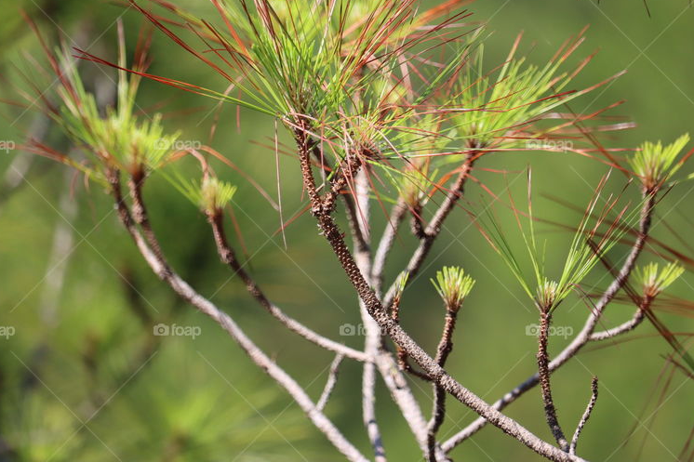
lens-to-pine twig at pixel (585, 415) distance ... 27.3 inches
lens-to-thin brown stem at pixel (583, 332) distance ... 30.6 inches
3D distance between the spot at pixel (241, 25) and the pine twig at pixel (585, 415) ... 12.7 inches
